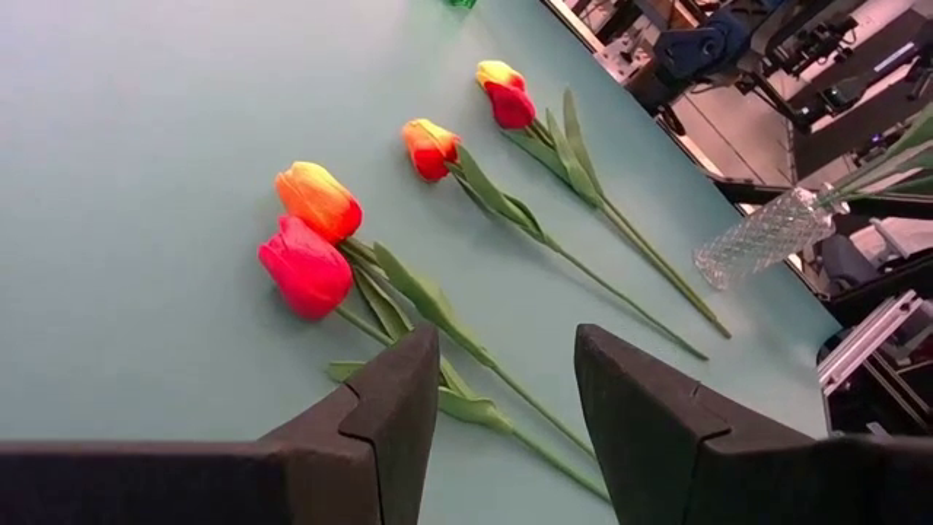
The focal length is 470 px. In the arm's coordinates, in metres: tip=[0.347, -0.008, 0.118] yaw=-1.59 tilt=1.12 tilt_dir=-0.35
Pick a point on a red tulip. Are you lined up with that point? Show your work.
Red tulip: pixel (306, 264)
Going straight down, the gripper lands at: (322, 474)
Gap right in the picture ~ -0.032 m
Gap up in the picture ~ 0.077 m
Picture right, in the arm's axes = (cos(yaw), sin(yaw)) = (cos(-1.59), sin(-1.59)) = (-0.019, -1.000)
Picture up, in the arm's axes = (-sin(yaw), cos(yaw)) = (1.000, -0.019)
Move = gap right * picture right + gap up * picture up = -0.032 * (-0.019, -1.000) + 0.077 * (1.000, -0.019) = (0.078, 0.031) m
Target = tip + move = (0.347, -0.008) + (0.078, 0.031) = (0.425, 0.023) m
Distance to move = sqrt(0.078**2 + 0.031**2) = 0.084 m
Lined up (within 0.02 m)? 0.084 >= 0.02, so no
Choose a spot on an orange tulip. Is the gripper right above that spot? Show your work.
Orange tulip: pixel (318, 201)
Going straight down, the gripper lands at: (322, 474)
Gap right in the picture ~ -0.036 m
Gap up in the picture ~ 0.110 m
Picture right, in the arm's axes = (cos(yaw), sin(yaw)) = (cos(-1.59), sin(-1.59)) = (-0.019, -1.000)
Picture up, in the arm's axes = (-sin(yaw), cos(yaw)) = (1.000, -0.019)
Move = gap right * picture right + gap up * picture up = -0.036 * (-0.019, -1.000) + 0.110 * (1.000, -0.019) = (0.111, 0.034) m
Target = tip + move = (0.347, -0.008) + (0.111, 0.034) = (0.458, 0.026) m
Distance to move = sqrt(0.111**2 + 0.034**2) = 0.116 m
Lined up (within 0.02 m)? 0.116 >= 0.02, so no
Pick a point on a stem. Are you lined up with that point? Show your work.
Stem: pixel (535, 446)
Going straight down, the gripper lands at: (322, 474)
Gap right in the picture ~ 0.113 m
Gap up in the picture ~ 0.030 m
Picture right, in the arm's axes = (cos(yaw), sin(yaw)) = (cos(-1.59), sin(-1.59)) = (-0.019, -1.000)
Picture up, in the arm's axes = (-sin(yaw), cos(yaw)) = (1.000, -0.019)
Move = gap right * picture right + gap up * picture up = 0.113 * (-0.019, -1.000) + 0.030 * (1.000, -0.019) = (0.028, -0.114) m
Target = tip + move = (0.347, -0.008) + (0.028, -0.114) = (0.375, -0.122) m
Distance to move = sqrt(0.028**2 + (-0.114)**2) = 0.117 m
Lined up (within 0.02 m)? 0.117 >= 0.02, so no
